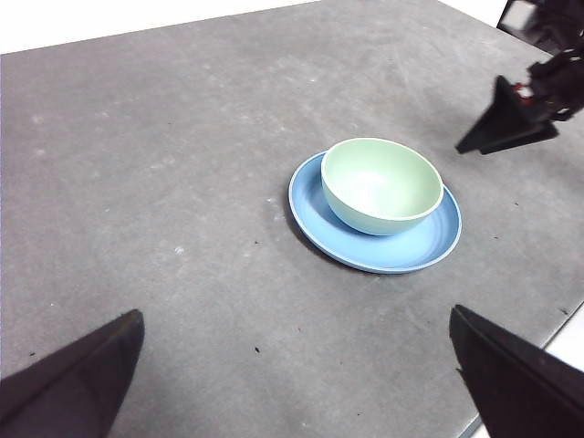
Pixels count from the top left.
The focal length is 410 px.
How far is the bowl at (382,182) from where the picture was taken in cm?
=> 52.1 centimetres.
Compared with point (167,354), is point (36,176) farther from the camera?
=> Yes.
Depth comparison between point (522,401) and point (196,123): which is farther?
=> Point (196,123).
Say how far point (36,176) is from the bowl at (382,182). Report lengths in cm.
=> 40.9 centimetres.
Point (24,325) and point (522,401): distance in cm?
=> 39.3 centimetres.
What's the distance to point (24,325) from the camera position in cm?
=> 35.6 centimetres.
Find the depth of point (530,366). Report lengths in cm.
=> 8.5 centimetres.
